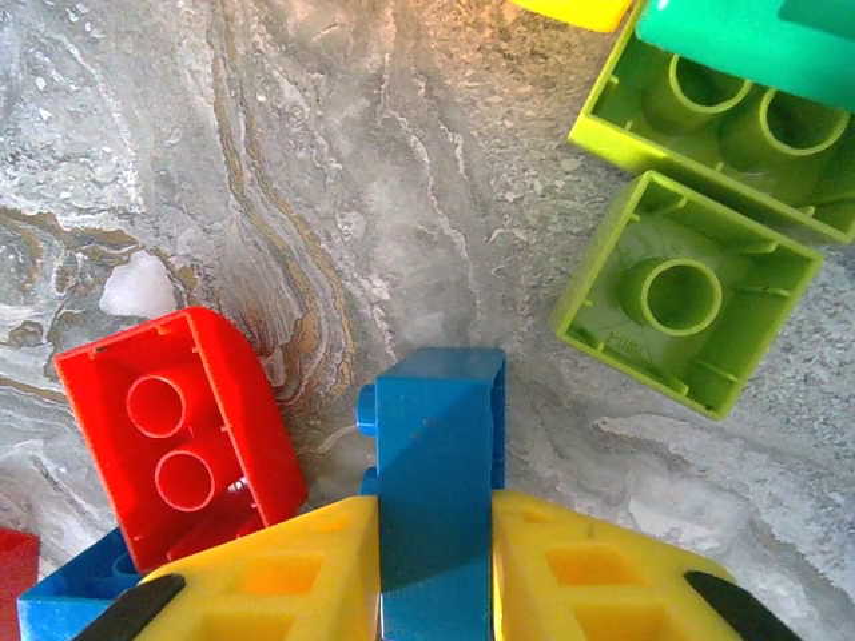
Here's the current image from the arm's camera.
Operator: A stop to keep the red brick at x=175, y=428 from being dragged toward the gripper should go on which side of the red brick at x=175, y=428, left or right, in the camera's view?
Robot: Right.
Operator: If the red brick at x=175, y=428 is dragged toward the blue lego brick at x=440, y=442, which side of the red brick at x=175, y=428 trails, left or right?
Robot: Left.
